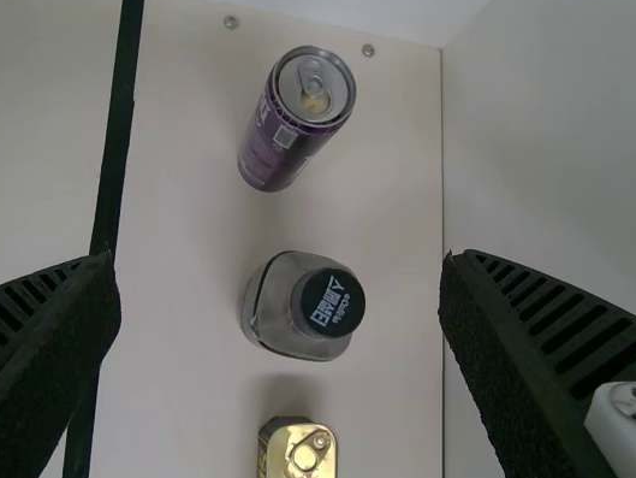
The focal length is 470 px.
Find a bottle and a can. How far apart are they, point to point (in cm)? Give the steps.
Bottle: at (303, 308), depth ≈ 25.3 cm
Can: at (305, 104), depth ≈ 29.0 cm
Difference in the image plane ≈ 12.0 cm
Depth difference = 29.0 - 25.3 = 3.7 cm
Total distance = √(difference in the image plane² + depth difference²) = √(12.0² + 3.7²) = 12.6 cm
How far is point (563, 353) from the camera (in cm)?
7.7
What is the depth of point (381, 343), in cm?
43.5
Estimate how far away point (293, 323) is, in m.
0.27
